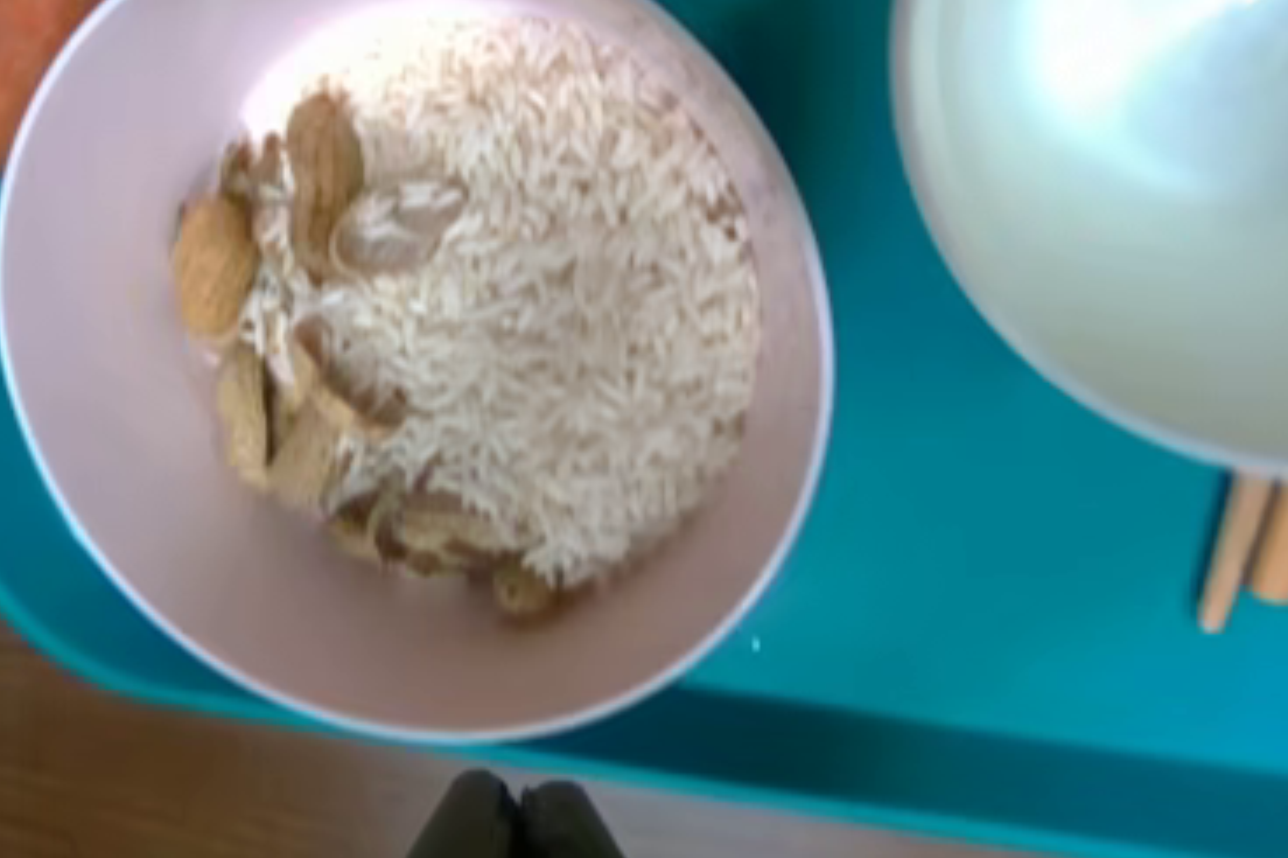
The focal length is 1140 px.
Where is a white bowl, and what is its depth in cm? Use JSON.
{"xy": [372, 649], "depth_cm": 18.6}
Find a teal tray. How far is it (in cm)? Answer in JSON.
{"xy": [974, 688], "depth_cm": 20.5}
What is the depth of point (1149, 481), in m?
0.185
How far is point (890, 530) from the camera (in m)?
0.198
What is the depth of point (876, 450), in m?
0.193
